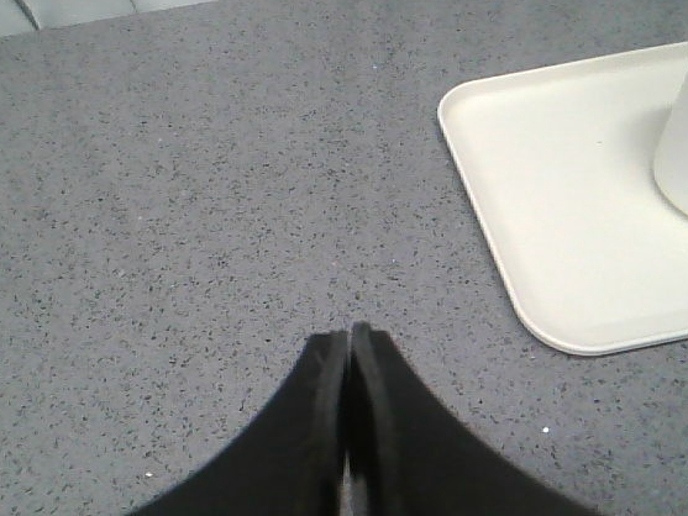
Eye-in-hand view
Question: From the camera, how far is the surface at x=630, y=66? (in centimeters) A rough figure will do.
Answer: Roughly 43cm from the viewpoint.

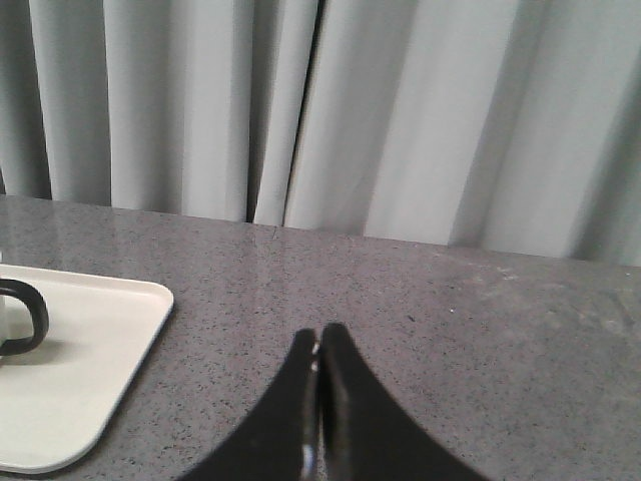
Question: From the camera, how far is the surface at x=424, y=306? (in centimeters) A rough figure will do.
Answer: Roughly 54cm from the viewpoint.

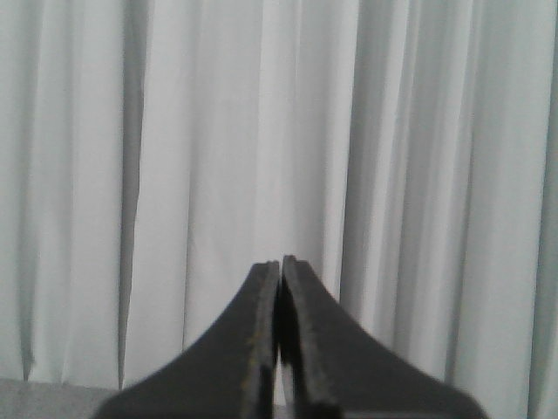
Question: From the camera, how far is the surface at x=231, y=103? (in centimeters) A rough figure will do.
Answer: Roughly 68cm from the viewpoint.

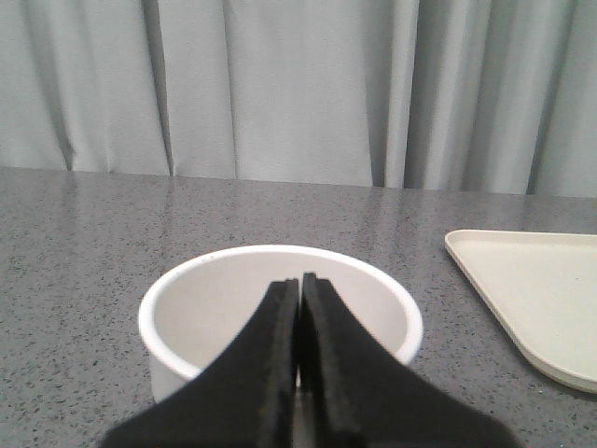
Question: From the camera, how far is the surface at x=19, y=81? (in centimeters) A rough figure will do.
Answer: Roughly 59cm from the viewpoint.

